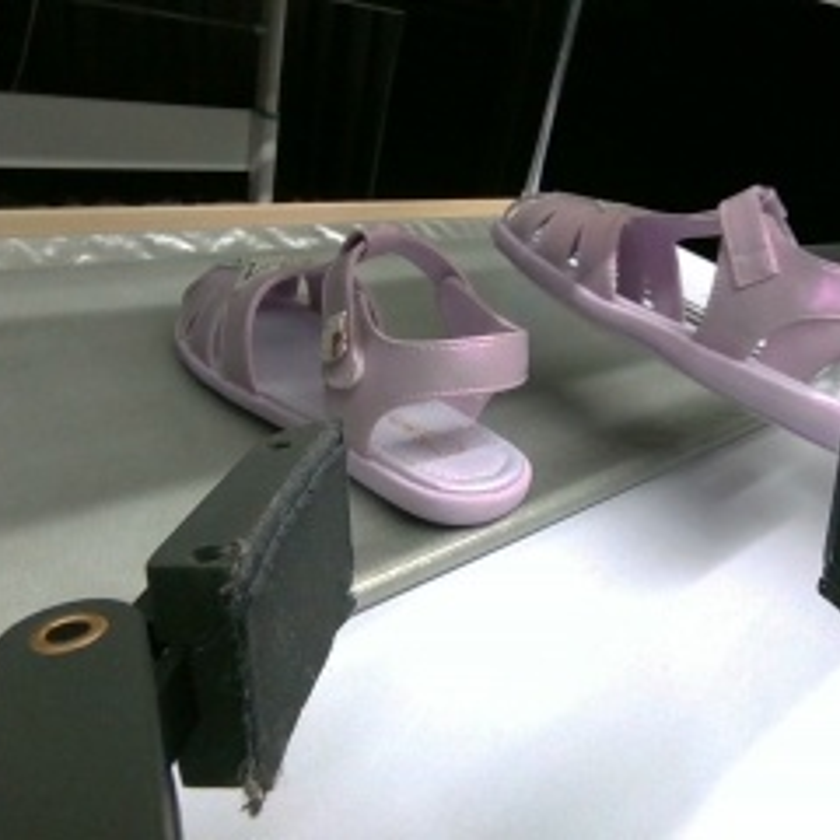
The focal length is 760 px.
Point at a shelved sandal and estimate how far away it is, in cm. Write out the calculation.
Position in the image: (806, 313)
Opposite edges: (659, 355), (755, 188)
Size in pixels = √((755 - 659)² + (355 - 188)²) = 193 px
True size ≈ 6.6 cm
Distance from the camera = focal length × true size / size in pixels = 760 × 6.6 / 193 = 26.0 cm
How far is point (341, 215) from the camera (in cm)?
49.2
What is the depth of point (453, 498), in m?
0.24
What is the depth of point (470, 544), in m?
0.25
